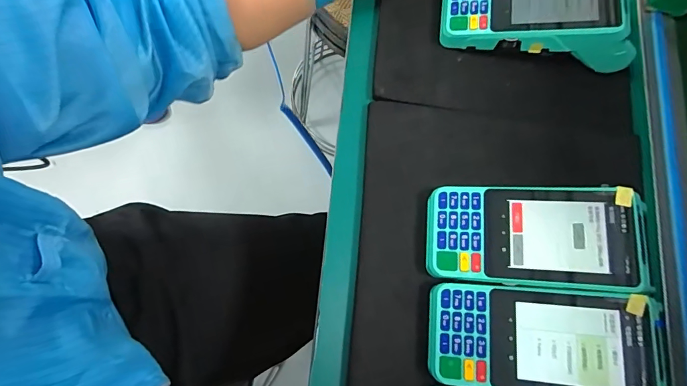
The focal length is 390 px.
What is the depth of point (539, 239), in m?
0.28
